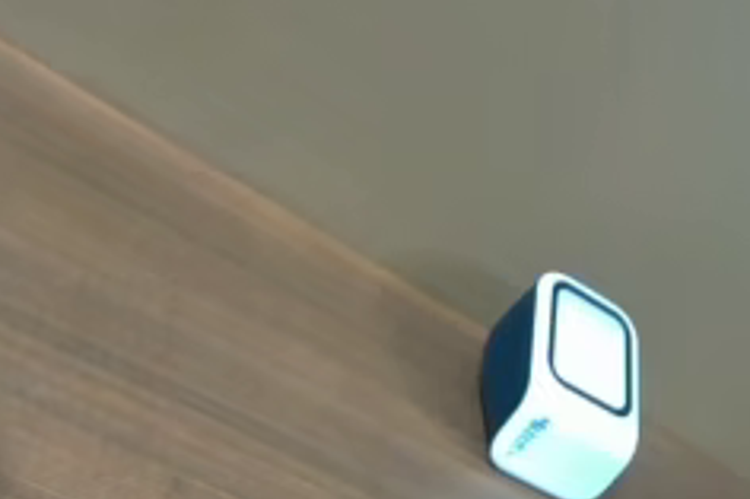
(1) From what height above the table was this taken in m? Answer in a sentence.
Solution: It's 0.340 m up.
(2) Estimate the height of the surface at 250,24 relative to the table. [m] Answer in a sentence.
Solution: It's 0.101 m up.
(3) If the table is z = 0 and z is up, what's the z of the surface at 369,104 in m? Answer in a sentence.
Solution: Its height is 0.099 m.
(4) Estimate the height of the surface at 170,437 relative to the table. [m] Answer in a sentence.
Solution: Its height is 0.000 m.
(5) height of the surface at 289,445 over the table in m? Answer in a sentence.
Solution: It's 0.000 m up.
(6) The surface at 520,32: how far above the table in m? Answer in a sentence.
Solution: It's 0.195 m up.
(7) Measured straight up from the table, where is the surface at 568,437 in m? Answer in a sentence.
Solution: Its height is 0.043 m.
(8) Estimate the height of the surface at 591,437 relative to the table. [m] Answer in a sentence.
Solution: Its height is 0.051 m.
